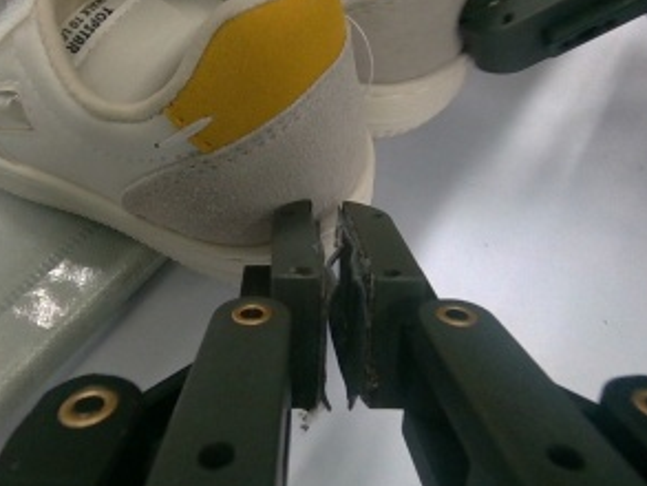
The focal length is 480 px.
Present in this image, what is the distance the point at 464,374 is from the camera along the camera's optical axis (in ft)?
0.20

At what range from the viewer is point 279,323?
71 millimetres

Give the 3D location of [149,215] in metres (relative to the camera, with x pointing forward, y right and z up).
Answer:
(0.115, -0.043, 0.007)

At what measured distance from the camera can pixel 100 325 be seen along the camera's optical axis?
0.440ft

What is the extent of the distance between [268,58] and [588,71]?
0.565 ft

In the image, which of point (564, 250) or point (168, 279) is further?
point (564, 250)

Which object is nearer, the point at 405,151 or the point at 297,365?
the point at 297,365

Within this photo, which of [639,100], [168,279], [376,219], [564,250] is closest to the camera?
[376,219]

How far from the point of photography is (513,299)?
15.4 cm

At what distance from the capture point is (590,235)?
0.17 m

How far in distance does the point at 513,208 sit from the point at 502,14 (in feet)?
0.22

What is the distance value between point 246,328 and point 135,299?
0.08m

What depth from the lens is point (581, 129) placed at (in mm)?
192

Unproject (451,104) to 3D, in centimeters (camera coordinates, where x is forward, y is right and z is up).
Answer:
(19.0, 4.9, 5.4)

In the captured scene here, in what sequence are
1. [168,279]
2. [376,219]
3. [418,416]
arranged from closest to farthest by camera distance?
[418,416], [376,219], [168,279]

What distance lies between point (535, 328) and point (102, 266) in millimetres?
133

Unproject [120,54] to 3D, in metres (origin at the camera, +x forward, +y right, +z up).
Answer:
(0.104, -0.045, 0.042)

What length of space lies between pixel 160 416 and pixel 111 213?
0.08 m

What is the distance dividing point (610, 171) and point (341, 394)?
13.3 centimetres

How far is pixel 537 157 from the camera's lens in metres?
0.18

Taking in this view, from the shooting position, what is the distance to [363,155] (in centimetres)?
11.5

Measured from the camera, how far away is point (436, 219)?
0.17m

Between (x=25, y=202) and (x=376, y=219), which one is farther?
(x=25, y=202)
